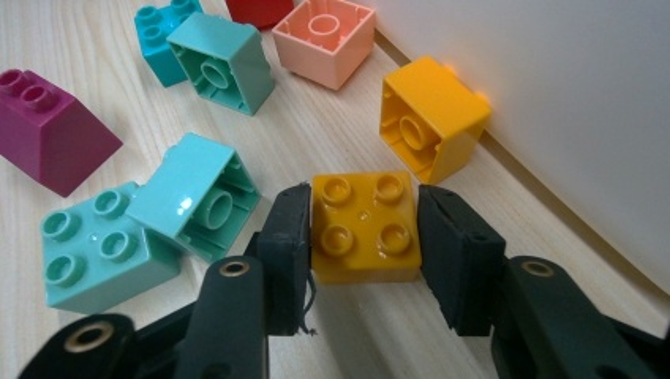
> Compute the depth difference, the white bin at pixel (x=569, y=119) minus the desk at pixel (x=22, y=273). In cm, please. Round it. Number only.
-3
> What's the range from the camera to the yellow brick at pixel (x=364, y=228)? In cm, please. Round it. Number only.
9
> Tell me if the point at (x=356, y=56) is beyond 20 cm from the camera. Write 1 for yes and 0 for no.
0
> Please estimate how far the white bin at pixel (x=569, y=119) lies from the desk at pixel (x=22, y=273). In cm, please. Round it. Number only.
18
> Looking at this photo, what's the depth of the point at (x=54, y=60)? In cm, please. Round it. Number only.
18
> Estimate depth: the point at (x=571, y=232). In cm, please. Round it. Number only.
12
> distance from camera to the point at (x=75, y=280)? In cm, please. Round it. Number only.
10
